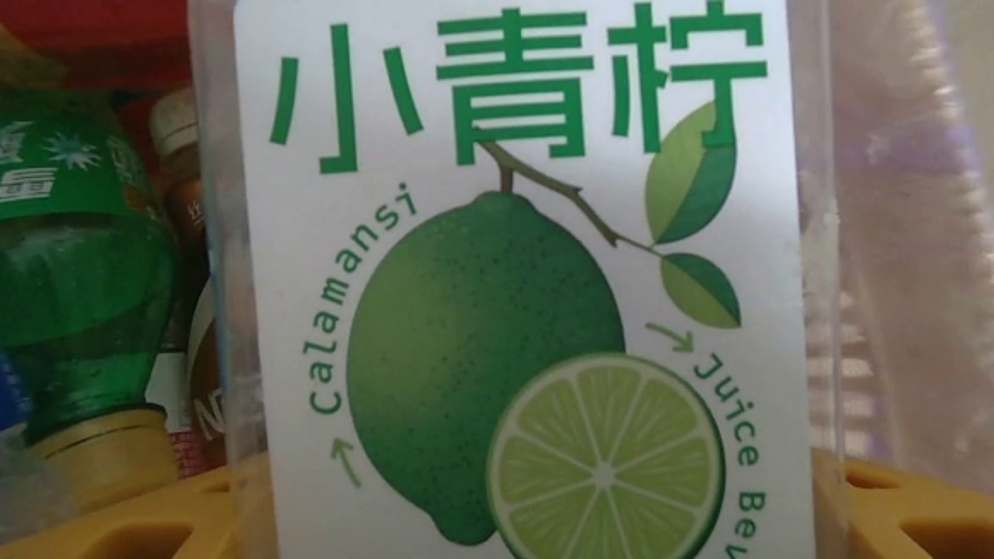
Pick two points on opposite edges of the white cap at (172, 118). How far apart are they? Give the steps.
Actual size ~ 1.5 cm
Endpoints: (168, 95), (179, 149)
Size in the image = sqrt((179 - 168)**2 + (149 - 95)**2) = 55 px
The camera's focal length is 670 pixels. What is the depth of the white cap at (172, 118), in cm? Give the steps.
Depth = focal length * actual size / size in the image = 670 * 1.5 / 55 = 18.3 cm
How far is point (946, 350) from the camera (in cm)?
9.8
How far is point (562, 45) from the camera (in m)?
0.06
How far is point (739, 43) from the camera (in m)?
0.06
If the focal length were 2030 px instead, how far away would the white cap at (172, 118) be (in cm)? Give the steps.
Depth = focal length * actual size / size in the image = 2030 * 1.5 / 55 = 55.4 cm
